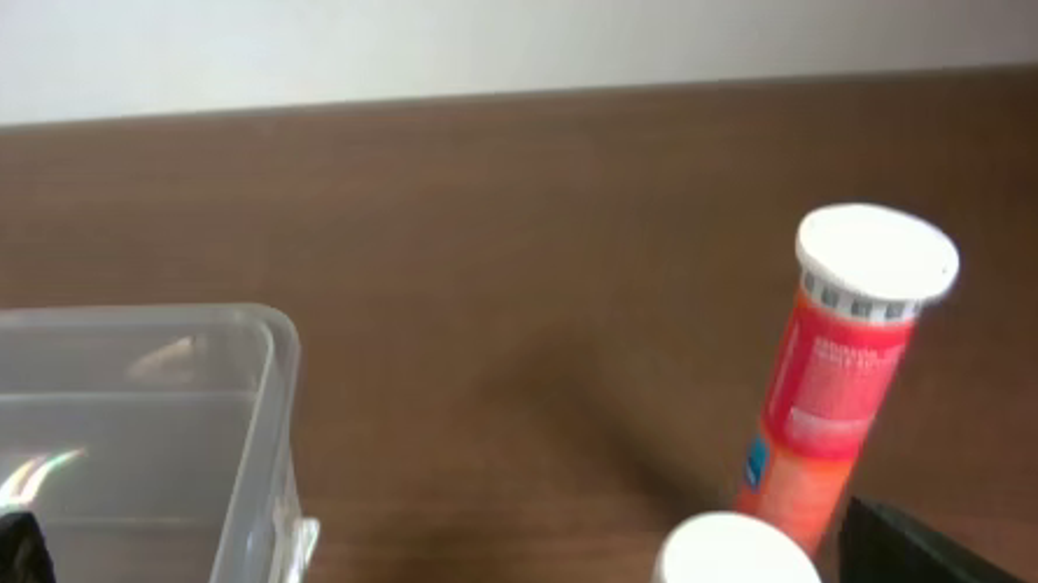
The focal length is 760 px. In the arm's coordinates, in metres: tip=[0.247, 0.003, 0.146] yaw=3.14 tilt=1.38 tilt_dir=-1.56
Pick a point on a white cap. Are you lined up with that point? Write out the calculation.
White cap: pixel (873, 248)
Where the gripper would land if lowered straight down: below the image
Gap right in the image: about 0.104 m
Gap up in the image: about 0.088 m
Image right, in the arm's axes = (cos(yaw), sin(yaw)) = (cos(3.14), sin(3.14)) = (-1.000, 0.002)
Image up, in the arm's axes = (-sin(yaw), cos(yaw)) = (-0.002, -1.000)
Move = gap right * image right + gap up * image up = 0.104 * (-1.000, 0.002) + 0.088 * (-0.002, -1.000) = (-0.104, -0.088) m
Goal = tip + move = (0.247, 0.003) + (-0.104, -0.088) = (0.143, -0.085) m
Length of the move = sqrt((-0.104)^2 + (-0.088)^2) = 0.136 m
Lined up (within 0.02 m)? 0.136 >= 0.02, so no
